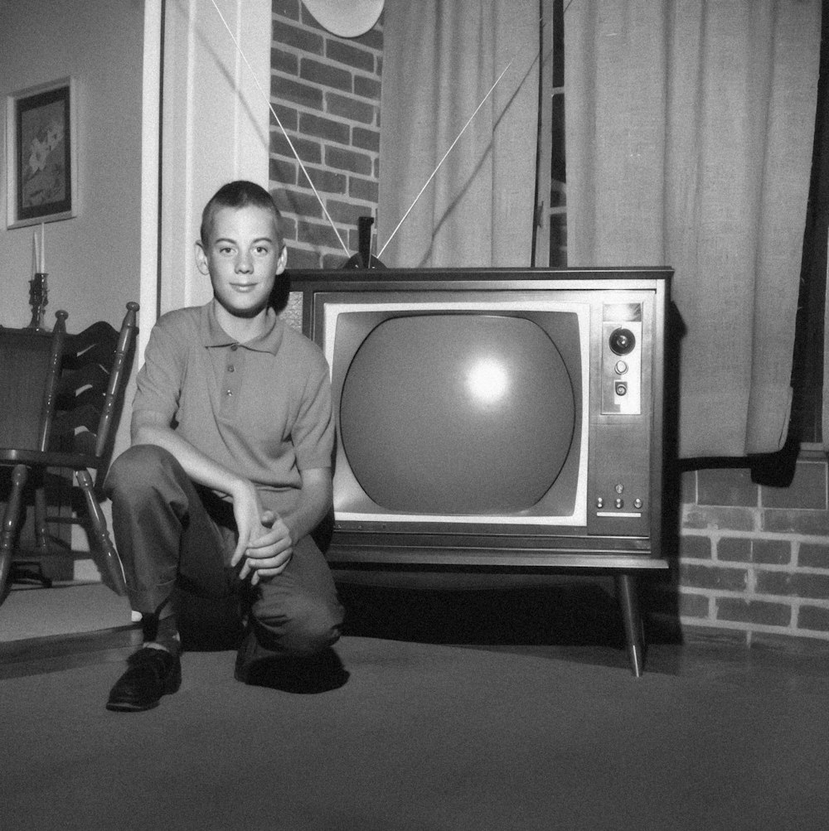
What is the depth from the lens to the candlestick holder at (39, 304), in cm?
320.3
